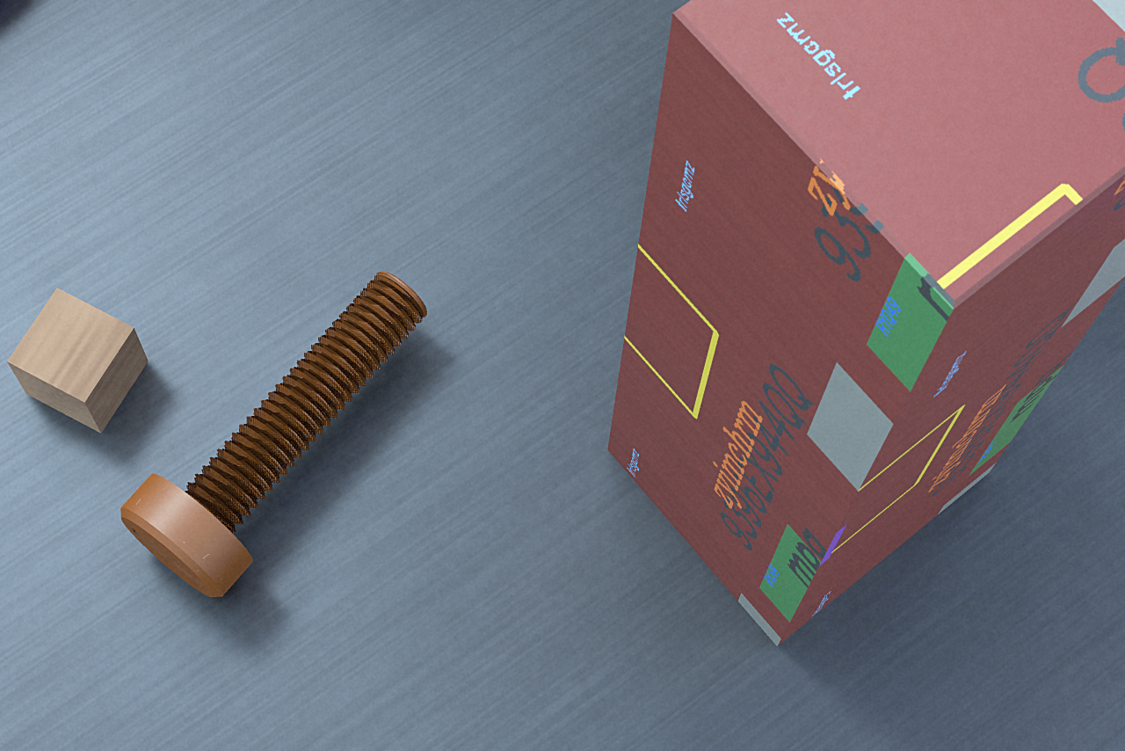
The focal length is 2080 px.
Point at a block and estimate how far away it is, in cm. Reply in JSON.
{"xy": [78, 360], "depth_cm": 47.9}
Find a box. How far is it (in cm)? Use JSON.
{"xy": [860, 269], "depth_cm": 31.2}
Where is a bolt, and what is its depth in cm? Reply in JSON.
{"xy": [269, 442], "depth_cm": 47.3}
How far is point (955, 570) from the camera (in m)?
0.488
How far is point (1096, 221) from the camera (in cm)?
31.8
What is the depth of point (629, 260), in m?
0.515
